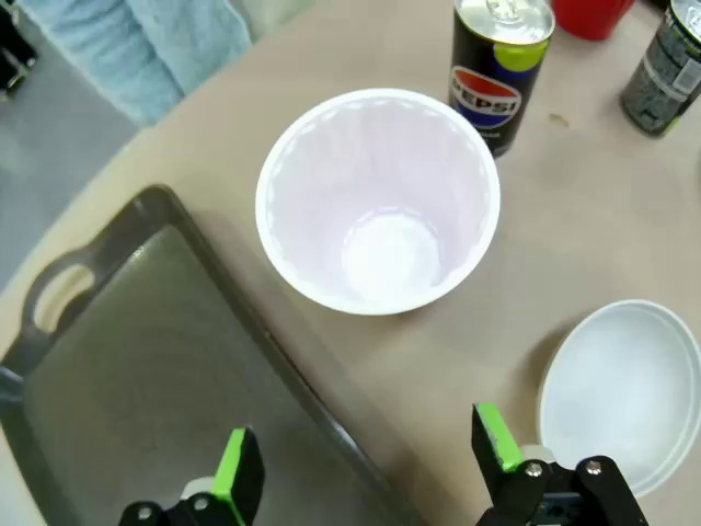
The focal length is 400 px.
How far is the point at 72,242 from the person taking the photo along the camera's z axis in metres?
0.272

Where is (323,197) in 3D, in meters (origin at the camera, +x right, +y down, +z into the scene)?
(-0.010, -0.040, 0.214)

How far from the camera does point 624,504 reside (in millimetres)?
65

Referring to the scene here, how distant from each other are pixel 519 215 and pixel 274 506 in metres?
0.248

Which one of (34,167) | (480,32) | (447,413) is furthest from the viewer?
(34,167)

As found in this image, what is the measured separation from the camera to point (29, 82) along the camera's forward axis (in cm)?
148.7

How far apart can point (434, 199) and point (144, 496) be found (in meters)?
0.274

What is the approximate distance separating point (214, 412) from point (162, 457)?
0.176ft

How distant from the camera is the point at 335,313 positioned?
0.243 m

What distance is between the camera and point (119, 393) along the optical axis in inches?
9.35

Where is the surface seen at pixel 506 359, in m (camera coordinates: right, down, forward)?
(0.102, 0.055, 0.229)

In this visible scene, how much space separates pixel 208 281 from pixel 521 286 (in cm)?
20.3

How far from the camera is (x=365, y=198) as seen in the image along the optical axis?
23.4cm

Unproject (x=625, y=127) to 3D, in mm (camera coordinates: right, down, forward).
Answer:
(237, -120, 256)

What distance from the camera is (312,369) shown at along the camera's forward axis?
9.29 inches

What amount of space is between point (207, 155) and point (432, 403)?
9.24 inches

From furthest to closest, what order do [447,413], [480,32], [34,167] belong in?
[34,167], [447,413], [480,32]

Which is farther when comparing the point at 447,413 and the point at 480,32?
the point at 447,413

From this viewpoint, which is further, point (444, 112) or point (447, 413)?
point (447, 413)

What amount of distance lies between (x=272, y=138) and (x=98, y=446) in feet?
0.862

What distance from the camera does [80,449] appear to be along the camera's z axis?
9.15 inches

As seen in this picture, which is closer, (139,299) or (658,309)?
(658,309)

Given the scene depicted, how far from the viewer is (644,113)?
0.760 ft
